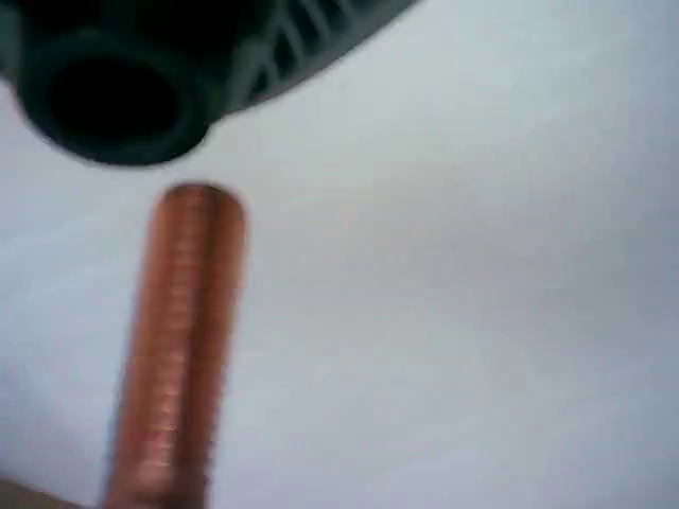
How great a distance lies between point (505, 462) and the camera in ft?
0.698

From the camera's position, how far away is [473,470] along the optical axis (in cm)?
21.2

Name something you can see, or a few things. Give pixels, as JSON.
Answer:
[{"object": "sleeve", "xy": [101, 101]}]

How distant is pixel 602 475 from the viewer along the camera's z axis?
20.6 centimetres
